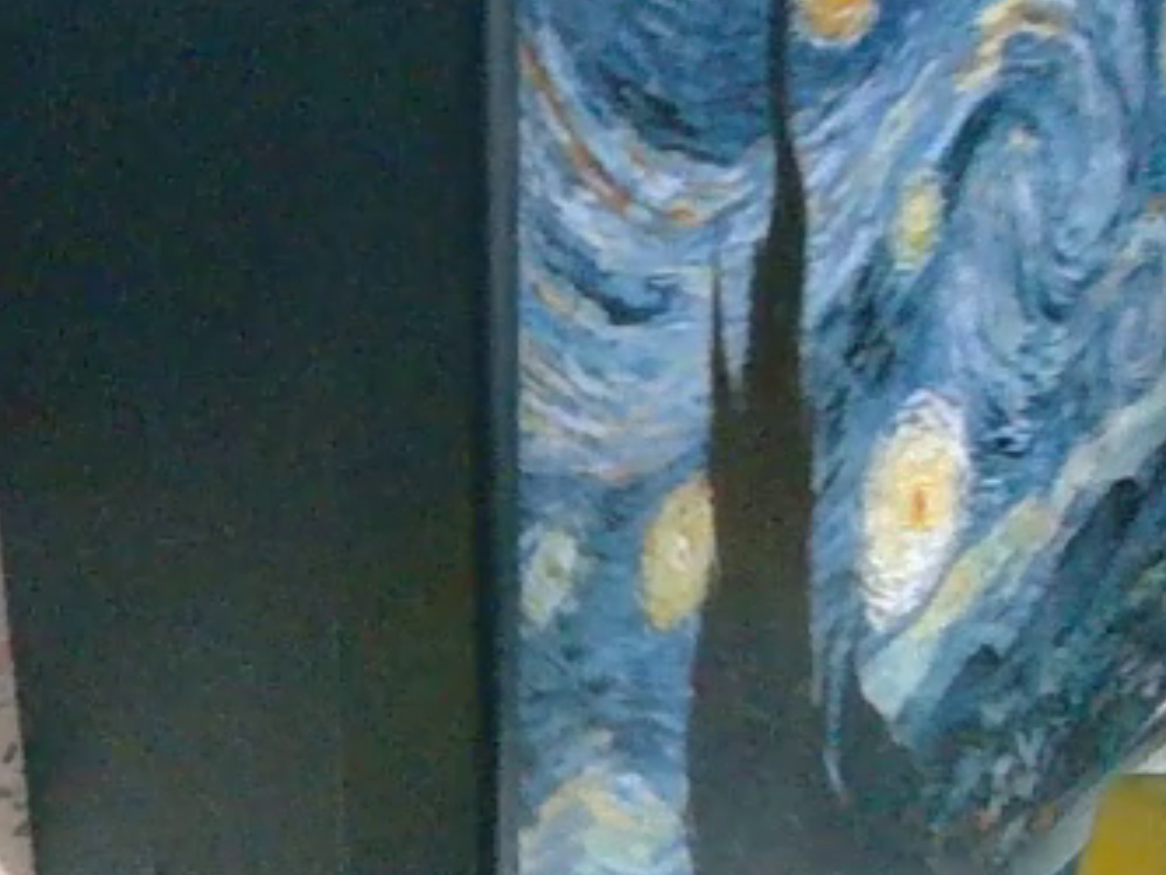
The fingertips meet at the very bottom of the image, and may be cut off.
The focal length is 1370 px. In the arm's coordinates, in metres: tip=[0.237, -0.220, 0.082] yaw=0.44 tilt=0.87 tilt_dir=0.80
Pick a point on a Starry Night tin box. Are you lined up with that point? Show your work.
Starry Night tin box: pixel (614, 180)
Where the gripper would land if lowered vertically: (397, 802)
Error right in the image ≈ 0.012 m
Error up in the image ≈ 0.044 m
Image right, in the arm's axes = (cos(yaw), sin(yaw)) = (cos(0.44), sin(0.44)) = (0.905, 0.426)
Image up, in the arm's axes = (-sin(yaw), cos(yaw)) = (-0.426, 0.905)
Move = error right × image right + error up × image up = 0.012 × (0.905, 0.426) + 0.044 × (-0.426, 0.905) = (-0.008, 0.045) m
Target = tip + move = (0.237, -0.220) + (-0.008, 0.045) = (0.229, -0.175) m
Length of the move = √((-0.008)² + 0.045²) = 0.046 m
Lined up (within 0.02 m)? 0.046 ≥ 0.02, so no
